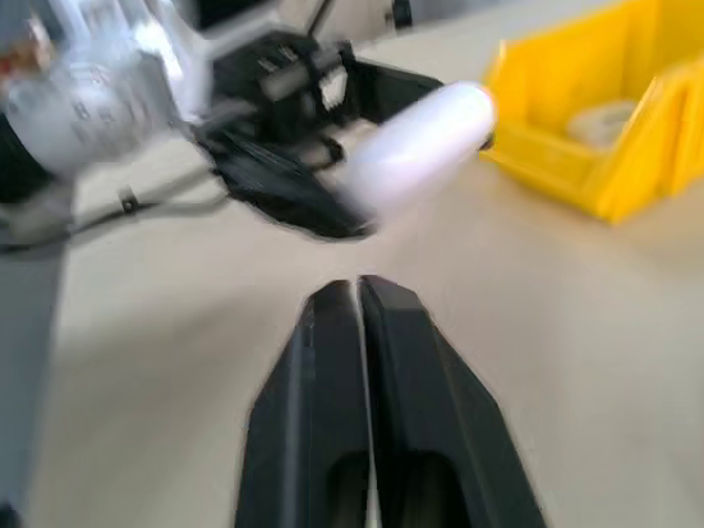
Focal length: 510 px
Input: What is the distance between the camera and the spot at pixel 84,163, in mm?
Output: 266 mm
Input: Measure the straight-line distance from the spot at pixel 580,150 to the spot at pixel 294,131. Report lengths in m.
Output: 0.161 m
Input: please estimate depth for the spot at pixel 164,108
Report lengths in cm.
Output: 26.4 cm
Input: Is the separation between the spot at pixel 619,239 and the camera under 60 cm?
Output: Yes
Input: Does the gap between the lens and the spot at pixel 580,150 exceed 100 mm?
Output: Yes
